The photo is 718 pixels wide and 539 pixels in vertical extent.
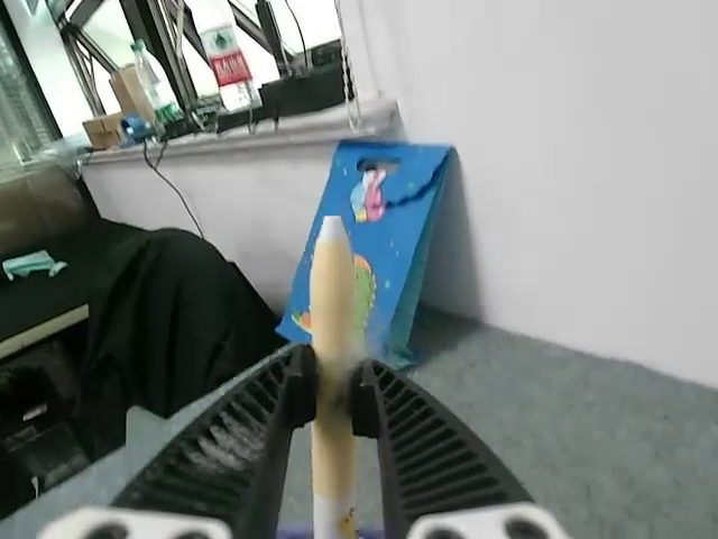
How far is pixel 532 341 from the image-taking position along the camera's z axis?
0.522m

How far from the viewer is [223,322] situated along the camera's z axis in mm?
681

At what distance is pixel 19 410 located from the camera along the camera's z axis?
1417mm

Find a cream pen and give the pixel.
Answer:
(333,282)

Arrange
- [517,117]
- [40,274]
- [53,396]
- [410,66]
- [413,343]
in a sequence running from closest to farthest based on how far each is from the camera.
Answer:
[517,117] < [410,66] < [413,343] < [40,274] < [53,396]

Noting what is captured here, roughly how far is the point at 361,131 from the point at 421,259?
156 mm

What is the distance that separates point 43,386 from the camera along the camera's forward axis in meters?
1.463

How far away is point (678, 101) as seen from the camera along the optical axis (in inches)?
13.33

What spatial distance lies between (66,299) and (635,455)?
1099mm

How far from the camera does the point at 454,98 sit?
471 mm

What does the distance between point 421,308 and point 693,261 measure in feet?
1.057

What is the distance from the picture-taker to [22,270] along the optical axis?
4.521ft

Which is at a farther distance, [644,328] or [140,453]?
[140,453]

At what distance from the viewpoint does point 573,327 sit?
1.599ft

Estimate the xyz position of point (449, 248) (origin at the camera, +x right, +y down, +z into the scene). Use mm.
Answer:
(89, -24, 567)

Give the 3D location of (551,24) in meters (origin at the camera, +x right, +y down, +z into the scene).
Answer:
(0.135, -0.183, 0.378)

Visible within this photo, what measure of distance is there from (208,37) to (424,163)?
1.550 ft

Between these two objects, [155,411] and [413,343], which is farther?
[155,411]
